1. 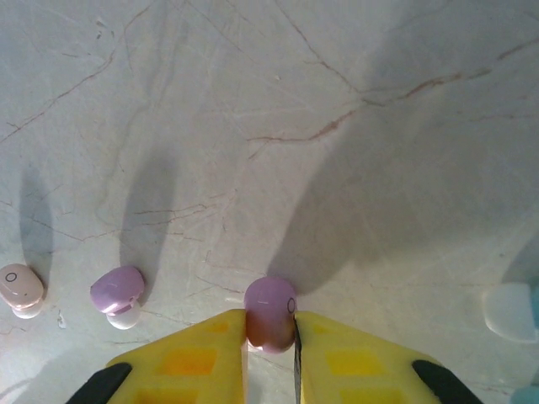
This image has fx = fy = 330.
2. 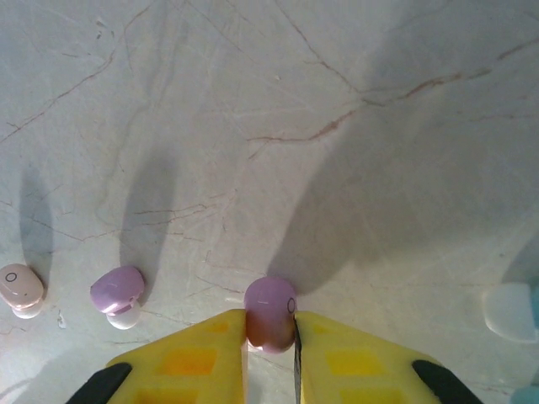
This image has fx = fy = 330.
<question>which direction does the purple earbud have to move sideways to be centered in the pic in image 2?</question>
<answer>right</answer>
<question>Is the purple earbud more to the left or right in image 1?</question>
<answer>left</answer>
